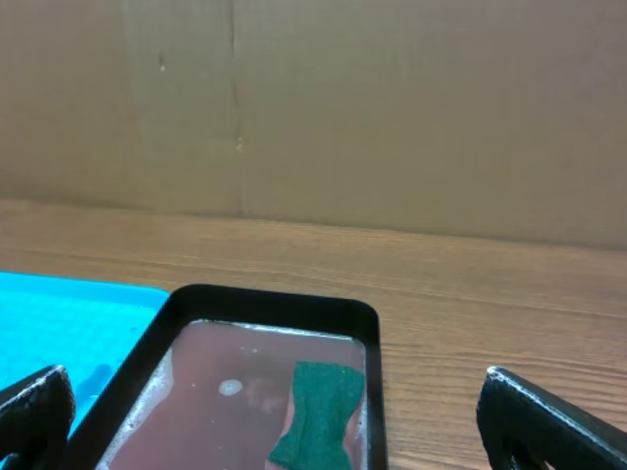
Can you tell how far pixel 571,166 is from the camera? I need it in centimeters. Roughly 56.3 cm.
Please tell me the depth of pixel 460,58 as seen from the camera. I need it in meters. Roughly 0.516 m from the viewpoint.
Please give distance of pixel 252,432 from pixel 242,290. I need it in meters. My estimate is 0.134 m.
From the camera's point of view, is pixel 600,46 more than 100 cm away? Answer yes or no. no
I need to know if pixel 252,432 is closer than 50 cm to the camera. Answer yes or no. yes
